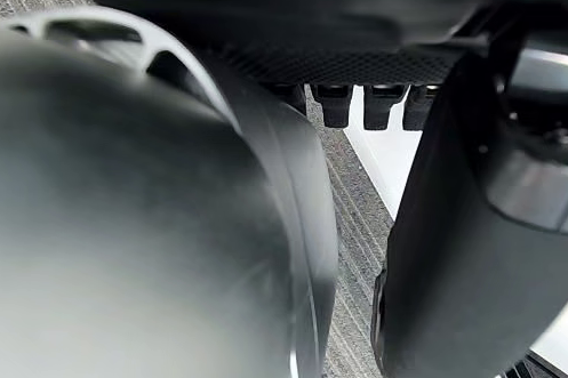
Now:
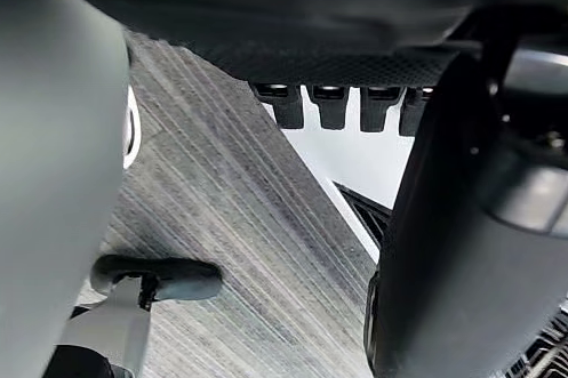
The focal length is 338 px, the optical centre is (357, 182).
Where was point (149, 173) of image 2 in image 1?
hidden
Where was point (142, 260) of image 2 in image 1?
hidden
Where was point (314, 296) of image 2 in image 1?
out of view
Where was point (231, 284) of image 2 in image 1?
out of view
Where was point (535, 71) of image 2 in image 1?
moved
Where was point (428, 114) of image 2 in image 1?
on the gripper
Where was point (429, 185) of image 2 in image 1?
on the gripper
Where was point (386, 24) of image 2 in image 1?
on the gripper
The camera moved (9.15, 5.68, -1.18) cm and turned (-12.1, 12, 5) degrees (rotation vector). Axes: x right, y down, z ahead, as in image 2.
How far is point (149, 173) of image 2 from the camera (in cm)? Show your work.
In image 1: hidden, so can't triangulate
Depth by eye ≈ 52.9 cm
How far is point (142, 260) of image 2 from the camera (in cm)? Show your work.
In image 1: hidden, so can't triangulate
Depth by eye ≈ 55.2 cm
